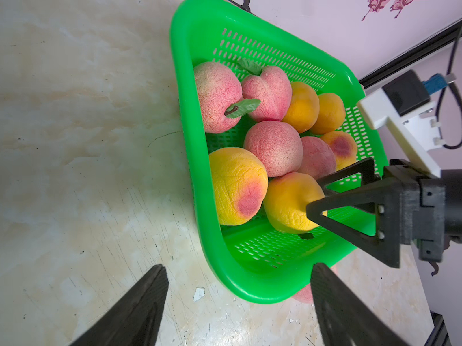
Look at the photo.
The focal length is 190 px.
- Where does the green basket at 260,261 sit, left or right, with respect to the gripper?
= right
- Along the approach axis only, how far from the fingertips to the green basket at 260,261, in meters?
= 0.060
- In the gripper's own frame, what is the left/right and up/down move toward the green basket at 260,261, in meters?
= right by 0.023 and down by 0.065
